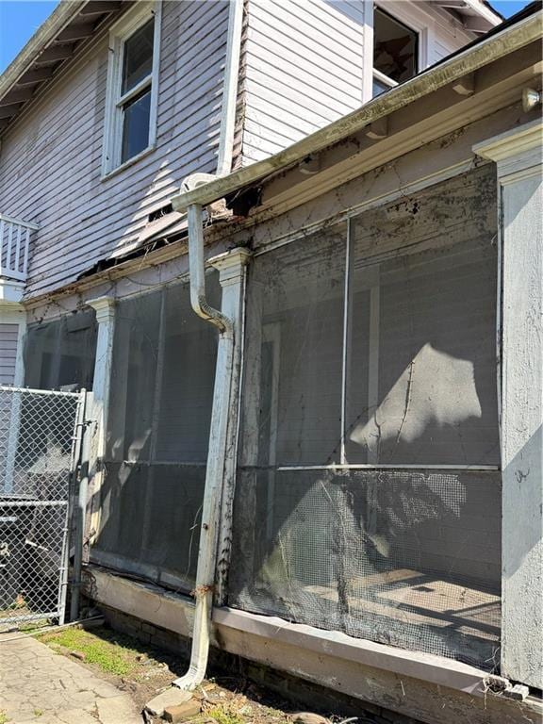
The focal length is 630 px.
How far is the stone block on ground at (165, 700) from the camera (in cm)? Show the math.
Opposite edges: (148, 713), (186, 691)
Real size ≈ 26.9 cm
Size in pixels = √((186 − 148)² + (713 − 691)²) = 44 px
Depth = focal length × real size / size in pixels = 630 × 26.9 / 44 = 385.2 cm
